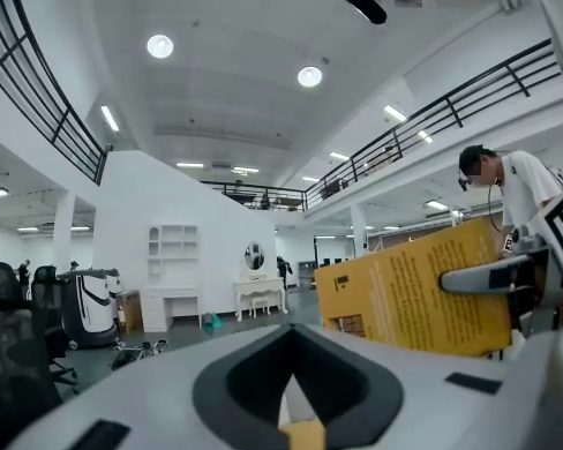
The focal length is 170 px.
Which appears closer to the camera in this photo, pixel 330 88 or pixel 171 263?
pixel 171 263

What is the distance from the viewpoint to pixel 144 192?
288.2 cm

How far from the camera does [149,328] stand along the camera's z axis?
83.45 inches

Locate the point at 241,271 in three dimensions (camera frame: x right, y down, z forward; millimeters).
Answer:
(-813, 939, 3407)

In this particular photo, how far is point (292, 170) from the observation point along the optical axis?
7.20 meters

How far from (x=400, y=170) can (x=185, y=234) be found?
4148 millimetres

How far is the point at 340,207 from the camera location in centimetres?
433.7

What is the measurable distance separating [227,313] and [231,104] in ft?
18.45

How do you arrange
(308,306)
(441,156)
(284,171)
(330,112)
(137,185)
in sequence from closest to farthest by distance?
(441,156) < (137,185) < (308,306) < (330,112) < (284,171)

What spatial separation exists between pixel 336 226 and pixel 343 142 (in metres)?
3.27

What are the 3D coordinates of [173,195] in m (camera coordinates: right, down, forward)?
(-2.094, -0.593, 3.117)

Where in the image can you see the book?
[411,297]

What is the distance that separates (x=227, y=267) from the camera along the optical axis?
3.31 m

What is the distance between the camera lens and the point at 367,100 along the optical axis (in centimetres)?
348.1

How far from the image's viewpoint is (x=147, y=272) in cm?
261.9

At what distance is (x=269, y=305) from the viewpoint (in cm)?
329.7

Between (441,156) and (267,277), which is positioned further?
(267,277)

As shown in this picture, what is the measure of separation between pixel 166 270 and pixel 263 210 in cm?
327.2
